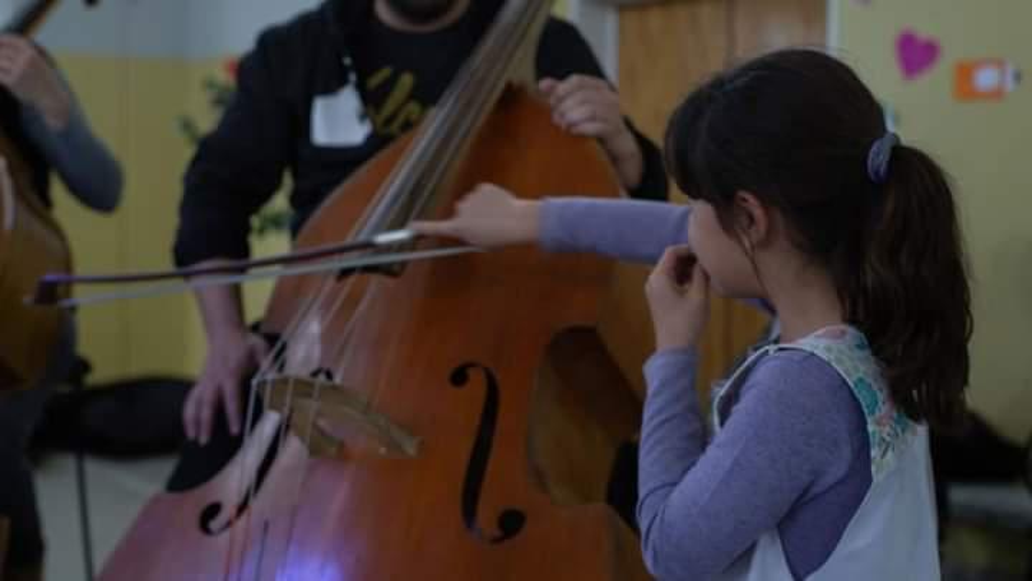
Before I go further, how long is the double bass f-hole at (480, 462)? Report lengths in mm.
172 millimetres
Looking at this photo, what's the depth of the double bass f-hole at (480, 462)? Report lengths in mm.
1659 millimetres
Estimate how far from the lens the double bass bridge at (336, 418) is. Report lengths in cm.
169.2 centimetres
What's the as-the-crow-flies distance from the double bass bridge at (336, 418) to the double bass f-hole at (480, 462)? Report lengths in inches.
6.0 inches
